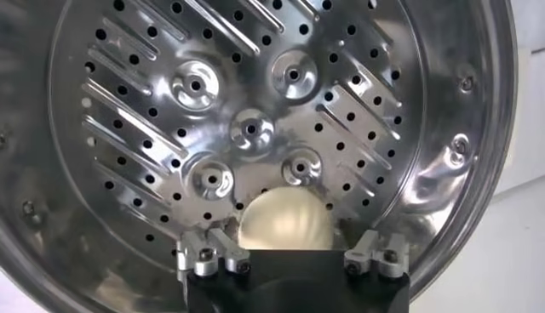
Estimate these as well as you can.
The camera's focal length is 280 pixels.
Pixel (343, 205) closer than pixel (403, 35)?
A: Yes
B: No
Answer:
B
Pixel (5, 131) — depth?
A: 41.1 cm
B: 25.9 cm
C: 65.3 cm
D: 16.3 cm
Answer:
D
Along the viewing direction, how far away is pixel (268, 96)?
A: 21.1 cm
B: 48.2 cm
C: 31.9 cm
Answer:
A
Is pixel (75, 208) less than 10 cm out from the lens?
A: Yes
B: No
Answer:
B
